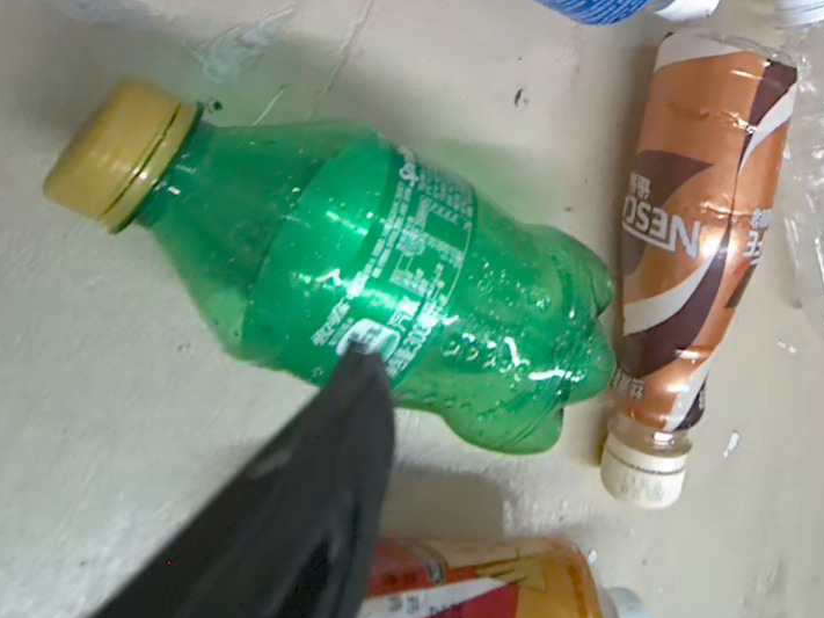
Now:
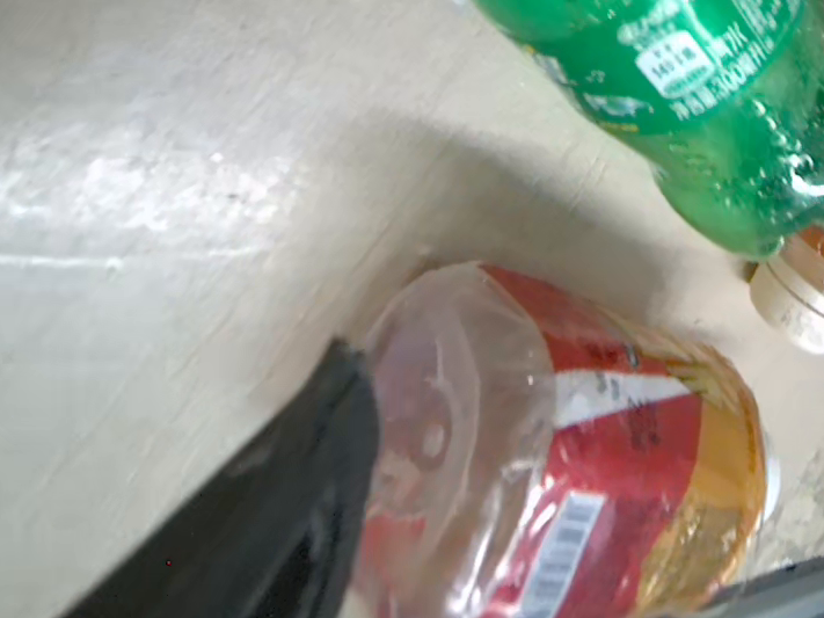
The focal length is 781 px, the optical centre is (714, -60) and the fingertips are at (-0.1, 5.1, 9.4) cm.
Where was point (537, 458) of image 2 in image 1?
out of view
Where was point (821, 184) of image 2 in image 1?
[556, 373]
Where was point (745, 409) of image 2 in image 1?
[575, 581]
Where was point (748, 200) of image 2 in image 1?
[511, 409]
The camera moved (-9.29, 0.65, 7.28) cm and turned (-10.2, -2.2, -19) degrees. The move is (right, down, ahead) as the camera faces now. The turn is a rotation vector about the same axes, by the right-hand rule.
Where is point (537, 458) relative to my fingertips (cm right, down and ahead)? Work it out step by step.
In image 1: out of view, so can't triangulate
Depth: about 13.8 cm
Right of the camera: about -3.1 cm
Down from the camera: about 8.6 cm
From the fingertips = (right, down, depth) - fingertips = (-3.1, 8.6, 13.8) - (-0.1, 5.1, 9.4) = (-3.0, 3.5, 4.4) cm
Between the fingers? no
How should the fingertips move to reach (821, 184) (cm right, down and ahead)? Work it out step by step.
In image 1: (556, 373)
Lens distortion: small
Without the rotation = (556, 373) rotated by (10.2, 2.2, 19) degrees = (497, 143)
Disparity in x = 497 - 821 = -324 px
Pixels from centre = 497 - 714 = -217 px
Depth = (focal length * move right - pixels from centre * move ahead) / disparity = (781 * (-9.29) - (-217) * 7.28) / (-324) = (-7255.49 - (-1579.76)) / (-324) = -5675.73 / (-324) = 17.5 cm
Right of the camera: about 2.4 cm
Down from the camera: about 5.1 cm
From the fingertips = (right, down, depth) - fingertips = (2.4, 5.1, 17.5) - (-0.1, 5.1, 9.4) = (2.5, 0.0, 8.1) cm
Between the fingers? no
